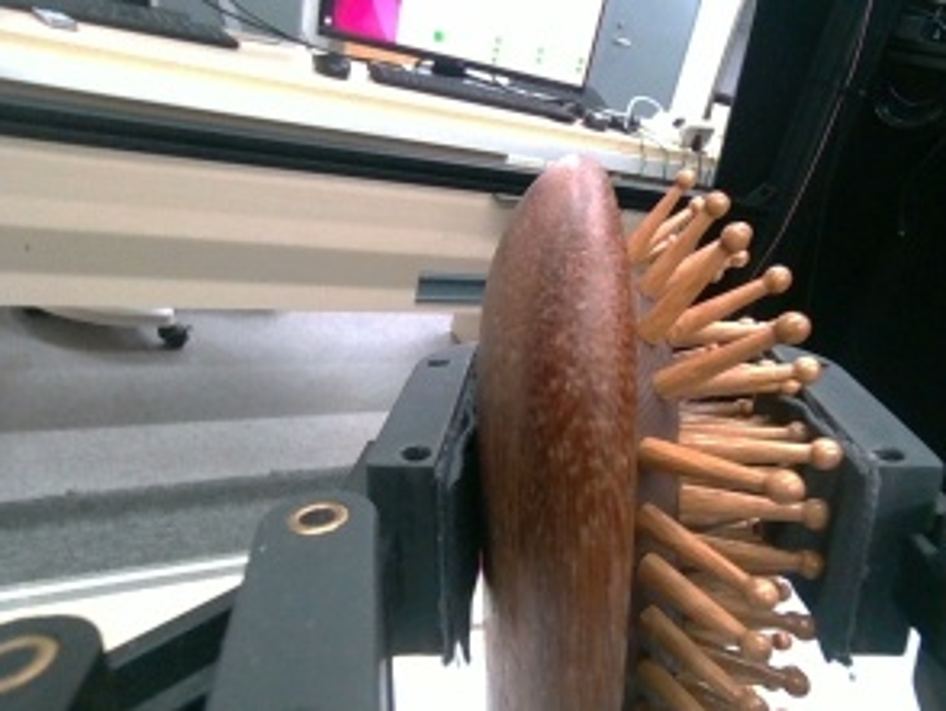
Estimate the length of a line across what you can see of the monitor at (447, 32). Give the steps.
True span ≈ 64.4 cm
Edge pixels: (304, 32), (596, 32)
Span in pixels = 596 − 304 = 292 px
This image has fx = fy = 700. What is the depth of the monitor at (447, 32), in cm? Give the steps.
Depth = focal length × true span ÷ span in pixels = 700 × 64.4 ÷ 292 = 154.4 cm
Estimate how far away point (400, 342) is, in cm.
199.8
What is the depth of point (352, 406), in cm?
164.3
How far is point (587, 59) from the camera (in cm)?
163.5
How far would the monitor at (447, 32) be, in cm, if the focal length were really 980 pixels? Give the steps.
Depth = focal length × true span ÷ span in pixels = 980 × 64.4 ÷ 292 = 216.1 cm
